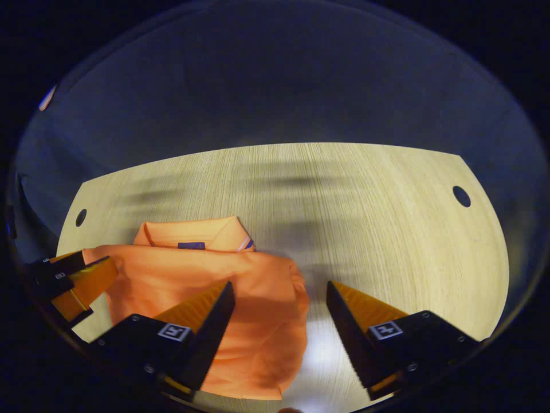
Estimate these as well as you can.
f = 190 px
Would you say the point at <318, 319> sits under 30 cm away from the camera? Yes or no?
yes
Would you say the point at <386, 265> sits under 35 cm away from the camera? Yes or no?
yes
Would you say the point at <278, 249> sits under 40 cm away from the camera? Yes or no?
yes
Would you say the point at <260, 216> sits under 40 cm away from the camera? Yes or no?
yes
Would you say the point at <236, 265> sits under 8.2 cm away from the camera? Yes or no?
no
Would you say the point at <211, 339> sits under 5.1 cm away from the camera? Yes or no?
no
